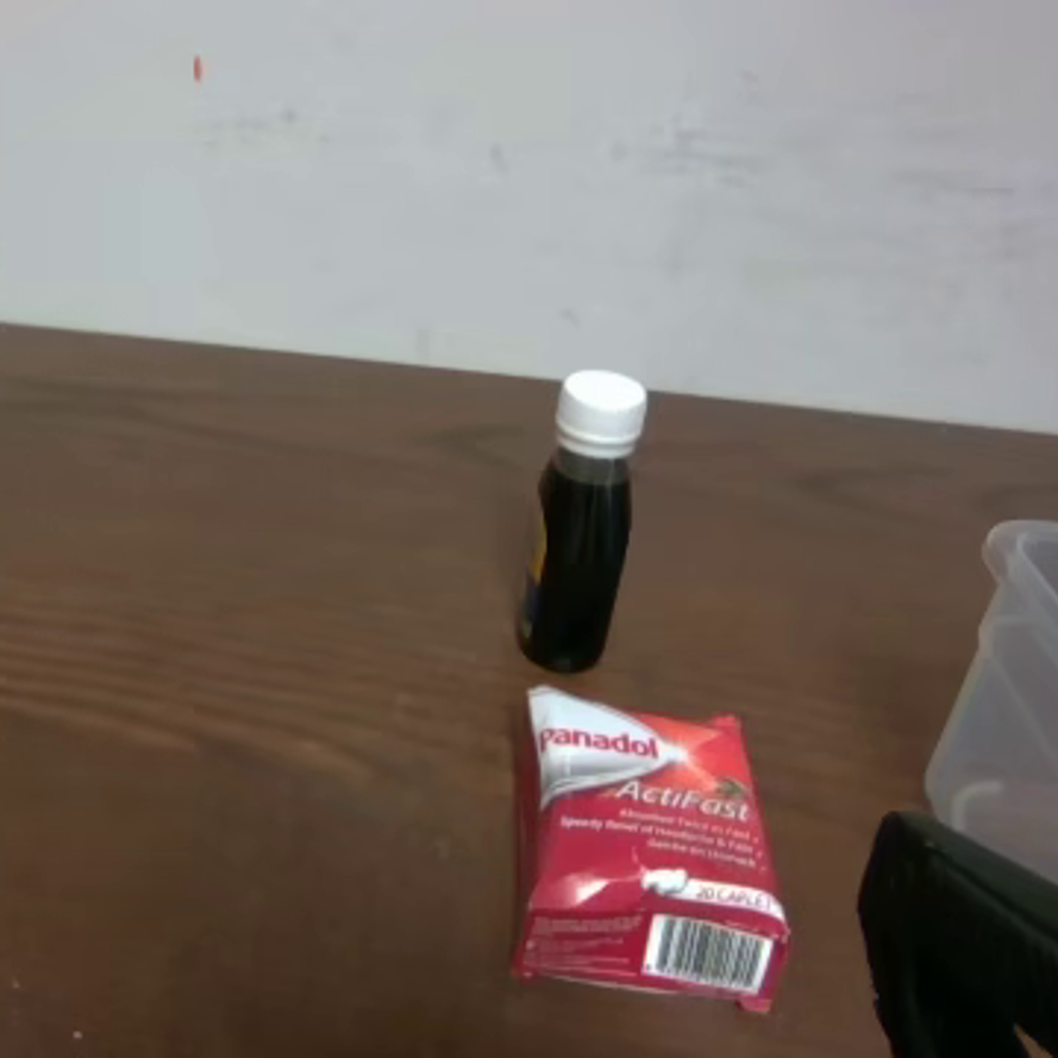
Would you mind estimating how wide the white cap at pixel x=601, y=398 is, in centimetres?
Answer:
2.8
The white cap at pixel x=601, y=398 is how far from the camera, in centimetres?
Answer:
31.9
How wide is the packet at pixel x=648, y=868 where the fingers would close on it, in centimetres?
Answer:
6.8
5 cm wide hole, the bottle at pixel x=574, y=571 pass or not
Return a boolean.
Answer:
true
